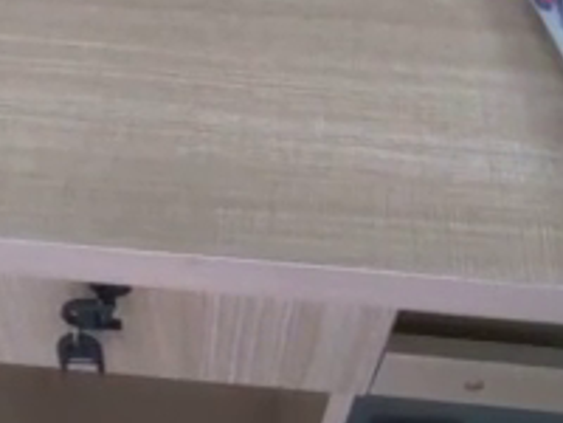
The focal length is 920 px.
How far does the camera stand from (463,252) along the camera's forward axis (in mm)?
426

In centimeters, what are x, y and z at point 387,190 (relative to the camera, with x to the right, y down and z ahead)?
(4.8, -0.8, 44.2)

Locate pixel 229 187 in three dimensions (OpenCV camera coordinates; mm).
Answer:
(-25, -10, 431)

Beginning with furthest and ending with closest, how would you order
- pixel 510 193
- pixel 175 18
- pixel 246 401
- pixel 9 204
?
1. pixel 246 401
2. pixel 175 18
3. pixel 510 193
4. pixel 9 204

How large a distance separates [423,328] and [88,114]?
0.691 ft

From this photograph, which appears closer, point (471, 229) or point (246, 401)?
point (471, 229)

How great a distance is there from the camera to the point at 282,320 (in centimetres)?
47.4

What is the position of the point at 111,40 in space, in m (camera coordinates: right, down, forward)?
(-0.089, -0.087, 0.484)

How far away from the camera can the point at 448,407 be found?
45.91 inches

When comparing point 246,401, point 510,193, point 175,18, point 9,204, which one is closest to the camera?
point 9,204

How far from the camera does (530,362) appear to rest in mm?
512

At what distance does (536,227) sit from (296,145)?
0.380 feet

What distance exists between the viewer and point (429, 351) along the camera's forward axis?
50.6 cm

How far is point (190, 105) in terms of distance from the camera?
0.461 metres

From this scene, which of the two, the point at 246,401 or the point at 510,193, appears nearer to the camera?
the point at 510,193

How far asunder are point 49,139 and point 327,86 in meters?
0.143

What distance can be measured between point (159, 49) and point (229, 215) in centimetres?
11.3

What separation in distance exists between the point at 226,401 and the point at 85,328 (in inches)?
22.63

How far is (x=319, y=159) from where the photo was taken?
0.450m

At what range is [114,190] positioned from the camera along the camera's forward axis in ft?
1.383

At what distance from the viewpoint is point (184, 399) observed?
0.997m

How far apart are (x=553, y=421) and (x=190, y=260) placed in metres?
0.892

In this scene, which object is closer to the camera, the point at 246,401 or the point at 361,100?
the point at 361,100
